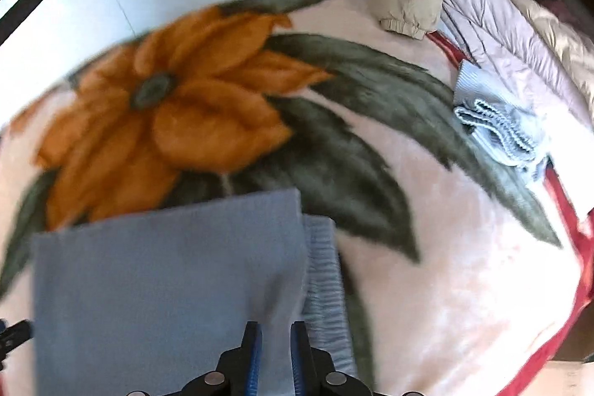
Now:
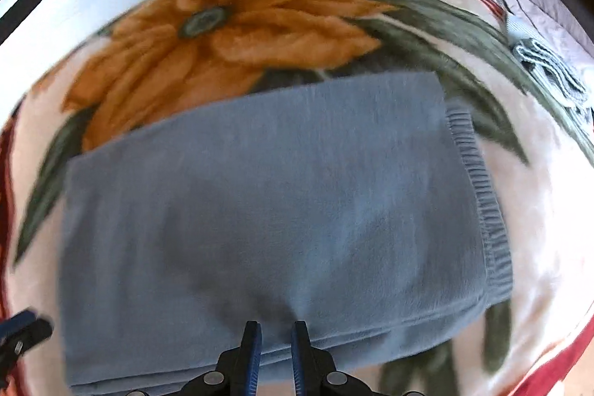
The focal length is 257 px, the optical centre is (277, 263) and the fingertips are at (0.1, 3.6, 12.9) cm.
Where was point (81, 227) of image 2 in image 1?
[45, 301]
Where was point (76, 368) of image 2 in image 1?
out of view
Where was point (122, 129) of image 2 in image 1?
[76, 207]
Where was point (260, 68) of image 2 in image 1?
[176, 169]
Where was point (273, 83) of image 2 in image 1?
[181, 191]
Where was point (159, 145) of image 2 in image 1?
[99, 245]
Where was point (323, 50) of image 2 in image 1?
[234, 146]
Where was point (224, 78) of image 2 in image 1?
[150, 177]
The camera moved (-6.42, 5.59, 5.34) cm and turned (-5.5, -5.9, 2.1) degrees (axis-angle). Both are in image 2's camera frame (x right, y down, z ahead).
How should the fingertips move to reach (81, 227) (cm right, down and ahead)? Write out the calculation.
Same point in image 1: (45, 301)
Lens distortion: too large to triangulate
Estimated depth ≈ 15.7 cm
Right of the camera ≈ -15.4 cm
Down from the camera ≈ -2.8 cm
Offset = (right, down, depth) − fingertips = (-15.4, -2.8, 15.7) − (0.1, 3.6, 12.9) = (-15.5, -6.4, 2.8) cm
Would the fingertips close on that exact spot? no
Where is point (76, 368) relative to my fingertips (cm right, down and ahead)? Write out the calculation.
Same point in image 1: out of view, so can't triangulate
Estimated depth ≈ 14.0 cm
Right of the camera ≈ -15.6 cm
Down from the camera ≈ 8.1 cm
Offset = (right, down, depth) − fingertips = (-15.6, 8.1, 14.0) − (0.1, 3.6, 12.9) = (-15.7, 4.5, 1.1) cm
Would the fingertips close on that exact spot? no
